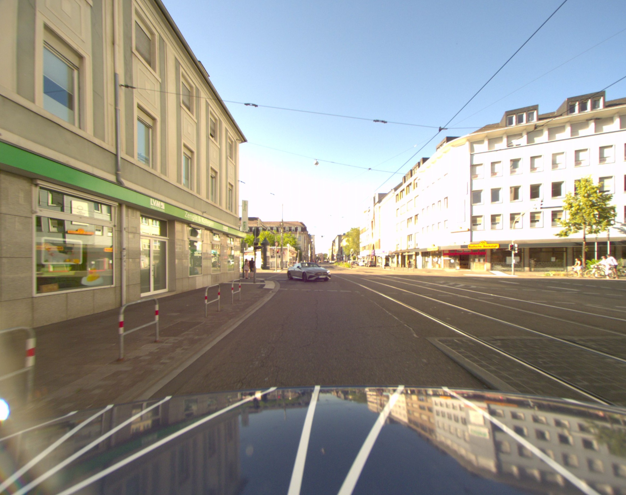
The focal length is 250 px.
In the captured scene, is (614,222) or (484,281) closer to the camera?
(484,281)

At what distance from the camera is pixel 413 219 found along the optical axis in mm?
45344

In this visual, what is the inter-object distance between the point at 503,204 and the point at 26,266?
120 ft

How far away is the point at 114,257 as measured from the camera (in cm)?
774

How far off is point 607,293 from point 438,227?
24358 millimetres

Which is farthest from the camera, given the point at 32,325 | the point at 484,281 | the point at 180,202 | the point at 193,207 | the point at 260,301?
the point at 484,281

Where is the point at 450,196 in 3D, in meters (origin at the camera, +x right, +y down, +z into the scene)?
(17.68, -6.36, 31.74)

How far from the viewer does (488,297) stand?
32.7ft

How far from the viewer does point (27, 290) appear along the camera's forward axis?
5426 mm

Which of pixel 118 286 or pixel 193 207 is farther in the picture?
pixel 193 207

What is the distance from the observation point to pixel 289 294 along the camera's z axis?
11866 mm

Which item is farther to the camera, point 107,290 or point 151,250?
point 151,250

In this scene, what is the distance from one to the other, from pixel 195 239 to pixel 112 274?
5.56 meters

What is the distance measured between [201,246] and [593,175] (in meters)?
37.3

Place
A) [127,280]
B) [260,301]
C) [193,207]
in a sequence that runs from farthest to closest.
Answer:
[193,207]
[260,301]
[127,280]

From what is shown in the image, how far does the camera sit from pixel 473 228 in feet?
97.1

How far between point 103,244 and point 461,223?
1329 inches

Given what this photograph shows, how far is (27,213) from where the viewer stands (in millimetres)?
5532

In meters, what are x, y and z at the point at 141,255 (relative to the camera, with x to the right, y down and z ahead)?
(-6.43, 0.34, 9.49)

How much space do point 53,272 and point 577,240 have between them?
3898cm

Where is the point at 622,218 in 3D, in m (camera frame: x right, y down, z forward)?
(30.66, -2.82, 24.05)

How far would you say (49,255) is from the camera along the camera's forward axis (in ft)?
21.2

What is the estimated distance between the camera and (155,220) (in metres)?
10.2
